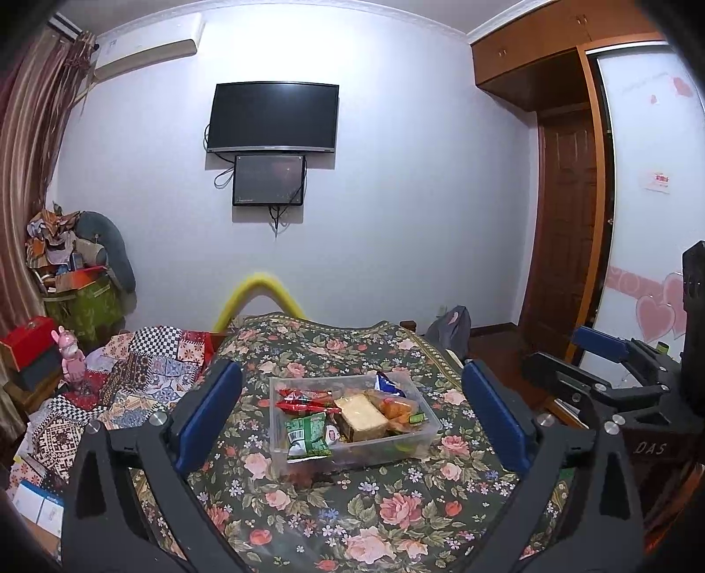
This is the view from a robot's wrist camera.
In camera coordinates, point 192,403 has a depth of 8.1 cm.
In camera coordinates, point 172,139 has a depth of 115.6 cm.
The estimated depth of point 363,117 from the camera is 141.5 cm.
The front-to-back separation from point 280,350 back to point 151,211 is 58.5 cm.
Of point 232,155 and point 358,376, the one in front from the camera's view is point 358,376.
From point 232,155 to point 358,376 it is 139.8 cm.
